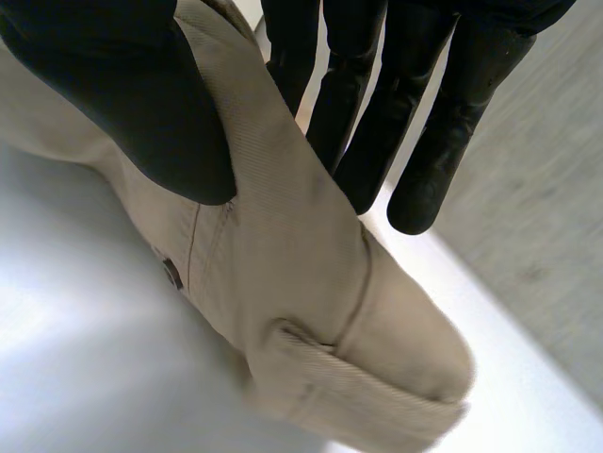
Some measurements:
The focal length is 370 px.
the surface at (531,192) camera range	22.0 inches
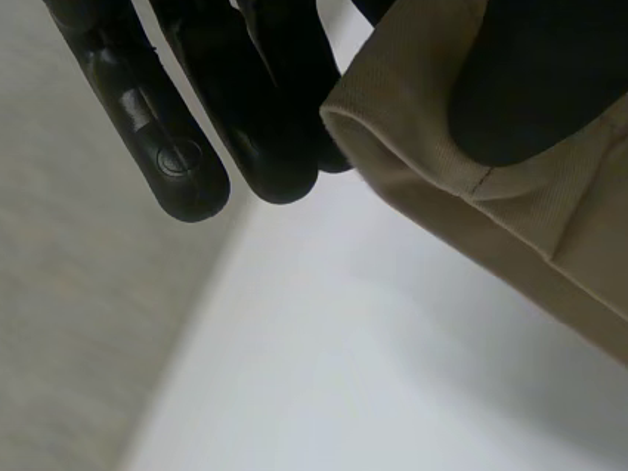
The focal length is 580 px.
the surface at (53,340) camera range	24.6 inches
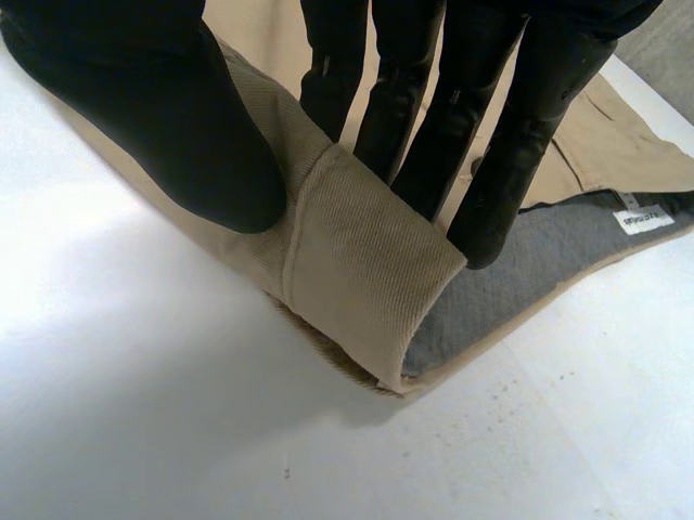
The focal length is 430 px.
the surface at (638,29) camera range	22.0 inches
